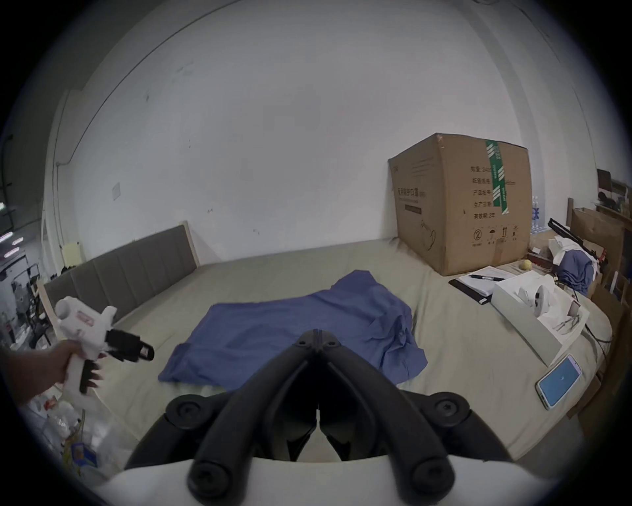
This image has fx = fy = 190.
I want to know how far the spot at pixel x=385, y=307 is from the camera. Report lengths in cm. ~44.9 centimeters.
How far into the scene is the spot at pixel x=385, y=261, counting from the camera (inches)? ~31.2 inches.
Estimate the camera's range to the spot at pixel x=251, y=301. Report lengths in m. ~0.641 meters.
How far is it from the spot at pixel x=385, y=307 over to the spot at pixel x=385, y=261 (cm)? ~38.1 centimeters.
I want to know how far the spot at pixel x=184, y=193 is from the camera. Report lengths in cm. ~117.6 centimeters.
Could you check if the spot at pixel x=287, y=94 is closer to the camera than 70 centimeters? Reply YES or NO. NO.
